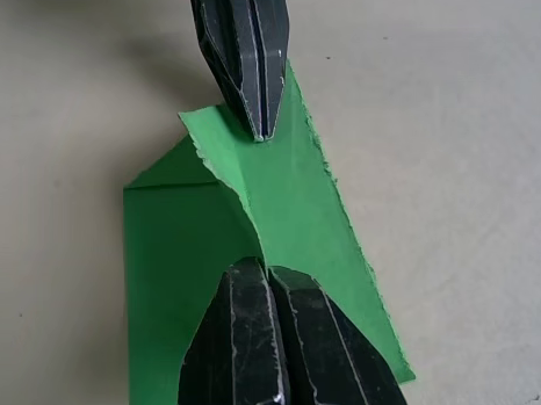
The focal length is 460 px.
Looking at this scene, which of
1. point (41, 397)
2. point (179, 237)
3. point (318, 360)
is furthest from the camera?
point (179, 237)

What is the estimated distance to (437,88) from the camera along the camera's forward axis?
20.8 centimetres

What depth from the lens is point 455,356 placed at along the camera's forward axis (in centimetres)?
14.2

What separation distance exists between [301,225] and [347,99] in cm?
7.6

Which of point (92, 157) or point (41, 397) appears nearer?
point (41, 397)

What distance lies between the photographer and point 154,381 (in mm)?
121

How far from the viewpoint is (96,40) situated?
205 millimetres

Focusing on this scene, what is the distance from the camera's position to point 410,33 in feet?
0.754

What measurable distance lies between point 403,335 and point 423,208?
0.051 metres

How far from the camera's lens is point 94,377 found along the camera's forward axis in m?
0.118

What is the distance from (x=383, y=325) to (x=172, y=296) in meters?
0.065

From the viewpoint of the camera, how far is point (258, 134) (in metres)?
0.160

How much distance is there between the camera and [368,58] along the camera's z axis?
0.707 ft

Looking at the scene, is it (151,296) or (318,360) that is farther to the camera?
(151,296)

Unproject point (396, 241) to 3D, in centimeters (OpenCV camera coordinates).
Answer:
(4.4, 1.4, 16.3)

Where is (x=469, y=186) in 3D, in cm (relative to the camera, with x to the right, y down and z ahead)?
(7.5, -0.6, 17.8)

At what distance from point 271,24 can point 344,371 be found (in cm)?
12.9

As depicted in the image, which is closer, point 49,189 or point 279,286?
point 279,286

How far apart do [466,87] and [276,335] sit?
7.13 inches

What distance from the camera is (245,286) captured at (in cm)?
7.9

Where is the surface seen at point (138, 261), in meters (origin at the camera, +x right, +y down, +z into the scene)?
(-0.042, 0.019, 0.141)

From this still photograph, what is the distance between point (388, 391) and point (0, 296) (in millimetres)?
117

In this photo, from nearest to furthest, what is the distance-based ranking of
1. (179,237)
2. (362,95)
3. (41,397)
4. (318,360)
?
(318,360)
(41,397)
(179,237)
(362,95)
